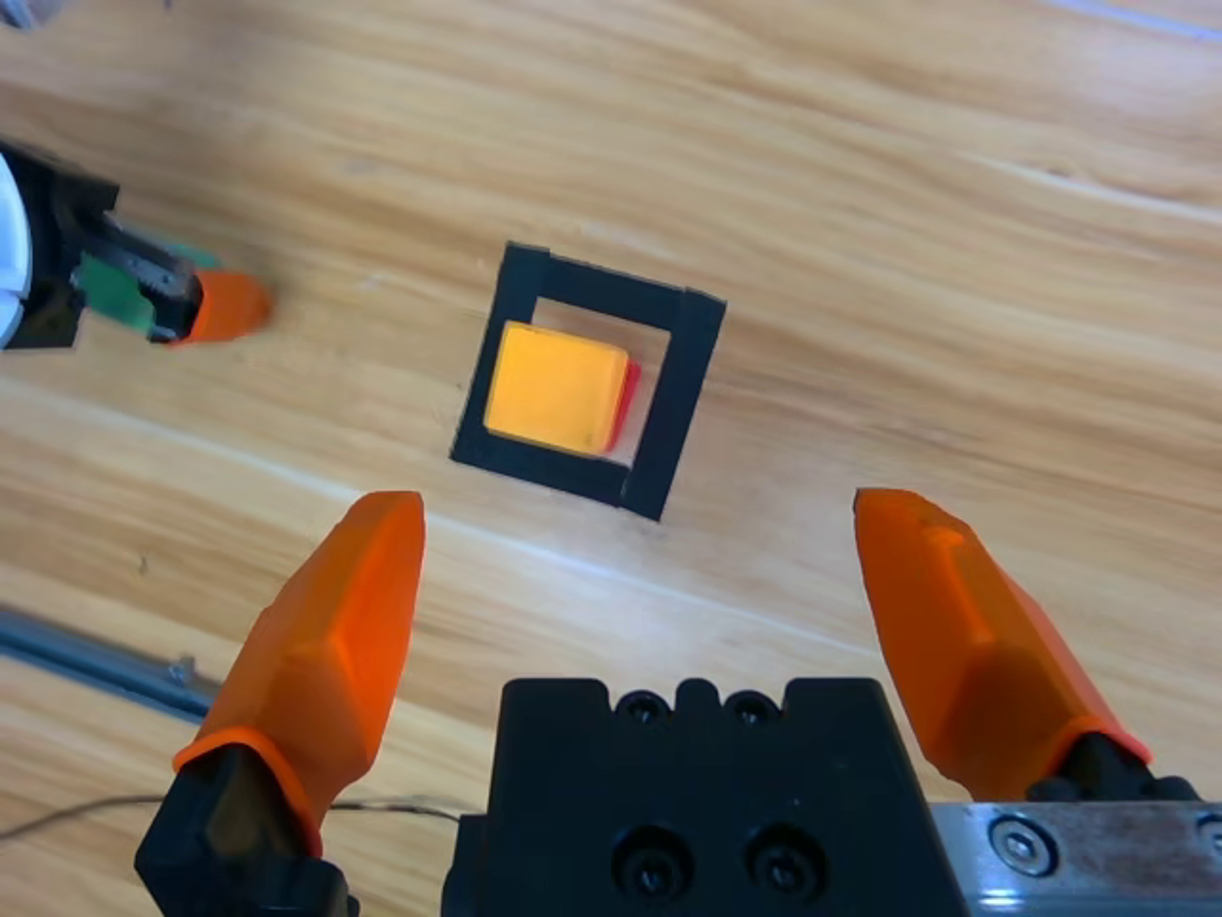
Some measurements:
To grasp the yellow cube, what opening width is needed in cm? -> 4.5
